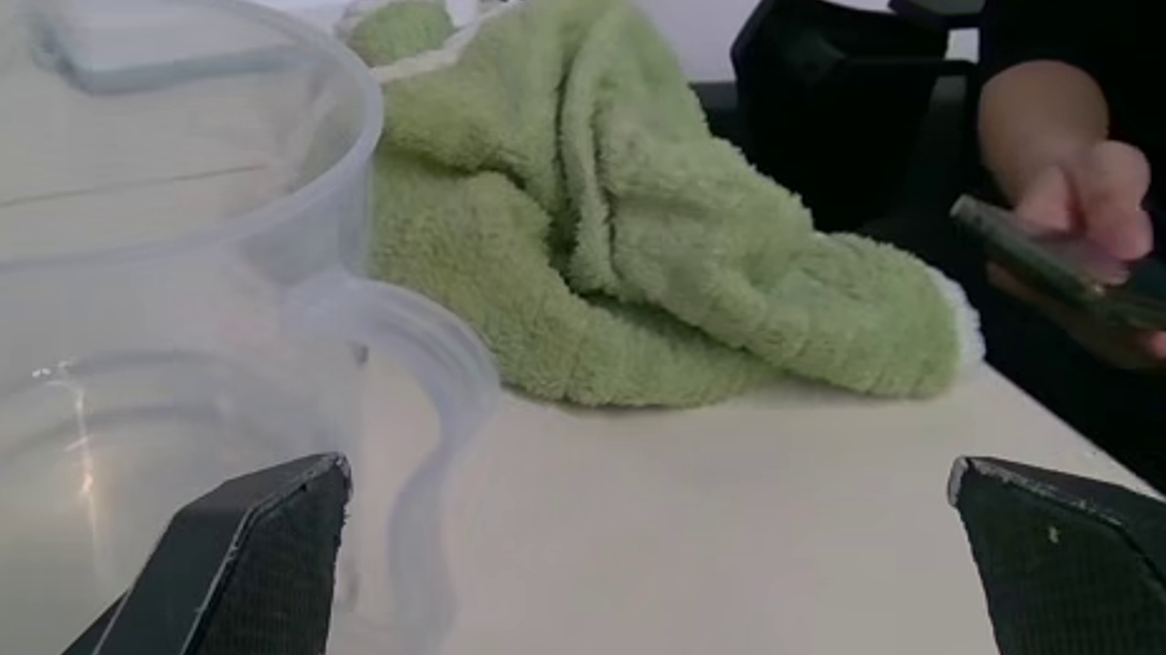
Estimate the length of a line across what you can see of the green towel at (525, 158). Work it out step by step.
Actual size ≈ 16.6 cm
Opposite edges: (355, 8), (775, 378)
Apparent size = √((775 − 355)² + (378 − 8)²) = 560 px
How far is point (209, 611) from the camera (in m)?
0.067
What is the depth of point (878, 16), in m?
0.800
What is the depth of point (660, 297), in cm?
25.0
